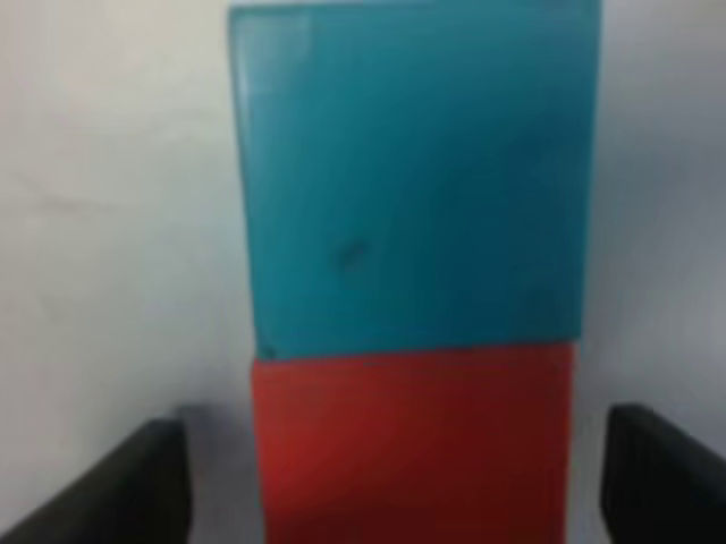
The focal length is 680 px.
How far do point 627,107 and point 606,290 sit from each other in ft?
0.116

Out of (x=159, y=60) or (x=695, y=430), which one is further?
(x=695, y=430)

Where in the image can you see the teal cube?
(414, 183)

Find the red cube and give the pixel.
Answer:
(408, 443)

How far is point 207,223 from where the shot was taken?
0.125 m

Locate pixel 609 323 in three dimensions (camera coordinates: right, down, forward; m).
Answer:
(0.050, 0.010, 0.139)

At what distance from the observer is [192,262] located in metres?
0.126

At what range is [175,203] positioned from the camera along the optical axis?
12.3 centimetres

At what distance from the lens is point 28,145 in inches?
4.64

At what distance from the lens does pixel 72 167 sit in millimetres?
120

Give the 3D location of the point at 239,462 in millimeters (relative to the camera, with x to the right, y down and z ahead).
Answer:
(-24, 37, 137)

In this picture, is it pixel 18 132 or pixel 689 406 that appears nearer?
pixel 18 132

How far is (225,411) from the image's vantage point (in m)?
0.135

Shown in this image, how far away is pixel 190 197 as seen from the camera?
0.404 ft

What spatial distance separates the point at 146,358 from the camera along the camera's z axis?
130 millimetres

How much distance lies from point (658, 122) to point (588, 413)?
6.0 centimetres

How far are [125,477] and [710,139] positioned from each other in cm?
11.8

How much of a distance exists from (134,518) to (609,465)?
76mm
